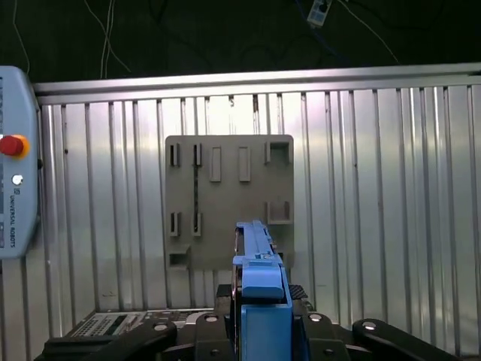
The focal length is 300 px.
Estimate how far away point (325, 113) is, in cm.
49.6
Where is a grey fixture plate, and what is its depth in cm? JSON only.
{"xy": [226, 195], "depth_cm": 48.5}
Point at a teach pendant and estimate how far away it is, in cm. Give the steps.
Position in the image: (11, 188)
Edges: (19, 69), (19, 256)
Size in pixels = 256 - 69 = 187 px
Actual size ≈ 28.8 cm
Distance = focal length * actual size / size in pixels = 300 * 28.8 / 187 = 46.2 cm
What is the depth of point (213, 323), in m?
0.108
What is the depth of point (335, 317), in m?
0.495
